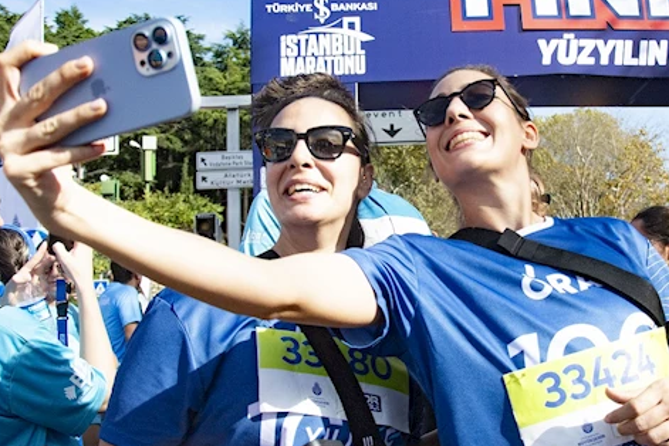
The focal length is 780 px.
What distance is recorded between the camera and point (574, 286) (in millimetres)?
1635

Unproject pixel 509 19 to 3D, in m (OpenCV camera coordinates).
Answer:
(1.91, -2.24, 8.36)

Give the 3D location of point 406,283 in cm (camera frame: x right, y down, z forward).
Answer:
(15, 12, 159)

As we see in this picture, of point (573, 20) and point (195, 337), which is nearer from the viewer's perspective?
point (195, 337)

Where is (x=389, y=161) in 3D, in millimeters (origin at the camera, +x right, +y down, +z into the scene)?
(2215, -2459, 30989)

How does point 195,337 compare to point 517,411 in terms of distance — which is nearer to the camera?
point 517,411

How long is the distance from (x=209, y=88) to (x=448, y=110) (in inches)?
1556

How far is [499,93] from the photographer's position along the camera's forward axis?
200 centimetres

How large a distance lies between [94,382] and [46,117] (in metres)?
1.51

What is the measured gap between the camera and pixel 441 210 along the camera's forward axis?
29556 mm

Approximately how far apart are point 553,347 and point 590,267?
0.67 feet

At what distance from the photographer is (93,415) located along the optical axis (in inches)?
98.0

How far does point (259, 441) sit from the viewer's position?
1.77 meters

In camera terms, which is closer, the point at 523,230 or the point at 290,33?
the point at 523,230

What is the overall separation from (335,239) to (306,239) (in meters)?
0.09

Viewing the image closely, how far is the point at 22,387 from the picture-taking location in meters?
2.42

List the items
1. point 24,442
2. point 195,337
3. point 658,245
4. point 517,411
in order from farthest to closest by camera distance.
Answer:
point 658,245 → point 24,442 → point 195,337 → point 517,411

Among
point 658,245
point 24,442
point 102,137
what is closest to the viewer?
point 102,137

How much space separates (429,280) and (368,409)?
35cm

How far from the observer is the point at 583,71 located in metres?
8.42

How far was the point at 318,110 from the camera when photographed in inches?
82.3

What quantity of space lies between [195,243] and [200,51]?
155 ft

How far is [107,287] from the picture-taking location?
5.91 metres
